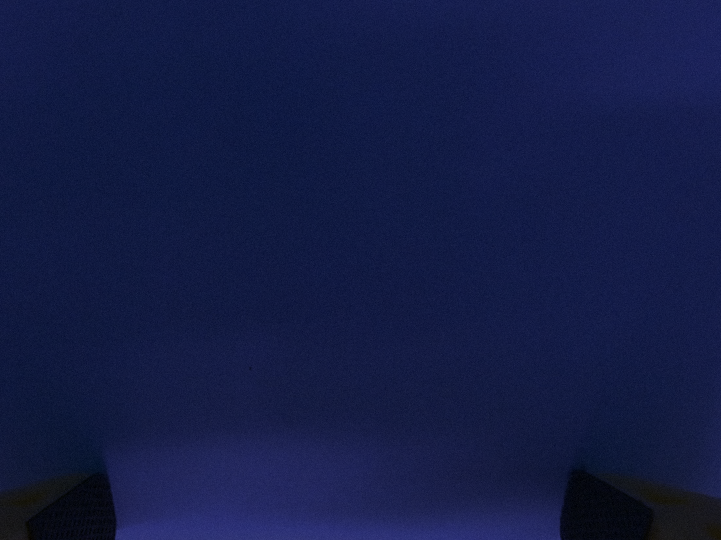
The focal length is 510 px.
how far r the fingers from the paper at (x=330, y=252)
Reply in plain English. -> Straight-line range from the fingertips to the paper at (x=330, y=252): 5 cm.
